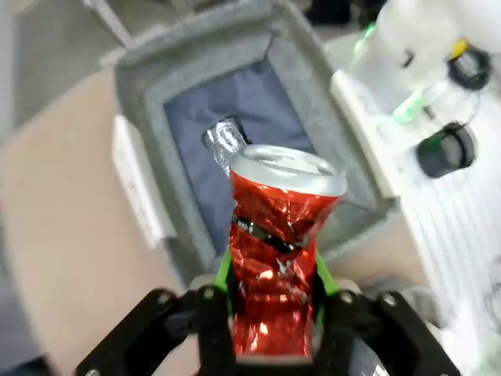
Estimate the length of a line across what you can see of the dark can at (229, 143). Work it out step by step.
Physical size ≈ 4.5 cm
Edges: (213, 155), (244, 134)
Size in pixels = √((244 − 213)² + (155 − 134)²) = 37 px
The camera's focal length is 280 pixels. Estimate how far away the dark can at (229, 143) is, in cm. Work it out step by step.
Distance from the camera = focal length × physical size ÷ size in pixels = 280 × 4.5 ÷ 37 = 34.1 cm
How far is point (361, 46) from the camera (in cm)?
43.4
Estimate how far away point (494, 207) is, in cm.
44.4
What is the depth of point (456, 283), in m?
0.434
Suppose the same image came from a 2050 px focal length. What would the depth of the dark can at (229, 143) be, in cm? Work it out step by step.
Distance from the camera = focal length × physical size ÷ size in pixels = 2050 × 4.5 ÷ 37 = 249.3 cm
